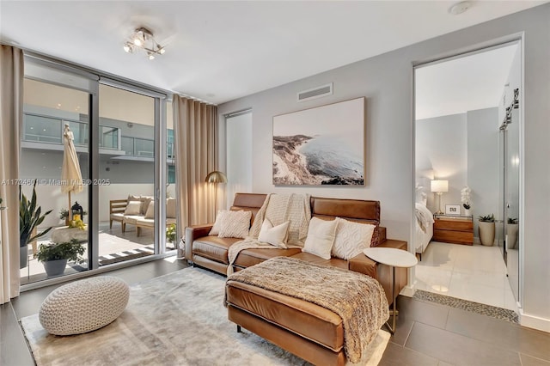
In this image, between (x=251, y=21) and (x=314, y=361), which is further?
(x=251, y=21)

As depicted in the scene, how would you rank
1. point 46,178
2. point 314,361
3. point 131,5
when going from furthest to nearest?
1. point 46,178
2. point 131,5
3. point 314,361

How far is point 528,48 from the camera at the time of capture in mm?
2227

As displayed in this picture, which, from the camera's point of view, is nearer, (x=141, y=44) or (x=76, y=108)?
(x=141, y=44)

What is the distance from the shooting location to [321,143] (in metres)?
3.49

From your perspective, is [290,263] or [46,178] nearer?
[290,263]

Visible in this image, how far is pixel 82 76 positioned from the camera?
337 centimetres

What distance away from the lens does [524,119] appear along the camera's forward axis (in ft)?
7.36

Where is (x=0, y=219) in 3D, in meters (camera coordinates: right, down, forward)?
(-2.87, 0.38, 2.61)

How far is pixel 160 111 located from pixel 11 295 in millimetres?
3077

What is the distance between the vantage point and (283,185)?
3.99 m

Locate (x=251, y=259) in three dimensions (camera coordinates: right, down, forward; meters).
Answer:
(-0.27, 0.86, 2.84)

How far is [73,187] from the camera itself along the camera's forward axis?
3.37 metres

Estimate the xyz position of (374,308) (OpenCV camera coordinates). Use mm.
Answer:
(733, 929, 1844)

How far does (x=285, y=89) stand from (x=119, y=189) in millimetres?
3011

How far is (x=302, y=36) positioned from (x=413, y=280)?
9.89 ft

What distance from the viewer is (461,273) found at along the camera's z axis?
11.3 feet

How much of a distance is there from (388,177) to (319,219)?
3.16ft

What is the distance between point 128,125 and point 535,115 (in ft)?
16.3

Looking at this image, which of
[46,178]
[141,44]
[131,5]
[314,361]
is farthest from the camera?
[46,178]

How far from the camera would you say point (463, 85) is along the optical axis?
4027 mm

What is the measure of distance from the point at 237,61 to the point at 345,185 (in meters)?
2.14

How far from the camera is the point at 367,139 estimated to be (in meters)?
3.15
